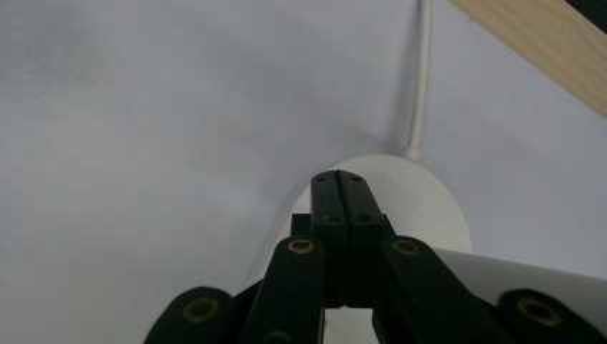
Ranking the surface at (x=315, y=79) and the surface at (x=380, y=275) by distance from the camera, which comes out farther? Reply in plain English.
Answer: The more distant is the surface at (x=315, y=79).
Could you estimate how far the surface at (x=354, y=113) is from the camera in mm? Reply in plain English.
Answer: 180 mm.
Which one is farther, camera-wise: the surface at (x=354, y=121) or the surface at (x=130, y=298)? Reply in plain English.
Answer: The surface at (x=354, y=121), by depth.
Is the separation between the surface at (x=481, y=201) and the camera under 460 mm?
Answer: Yep.
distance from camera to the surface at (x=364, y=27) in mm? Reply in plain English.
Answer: The depth is 187 mm.
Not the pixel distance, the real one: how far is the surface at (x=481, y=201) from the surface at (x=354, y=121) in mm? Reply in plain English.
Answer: Approximately 96 mm.
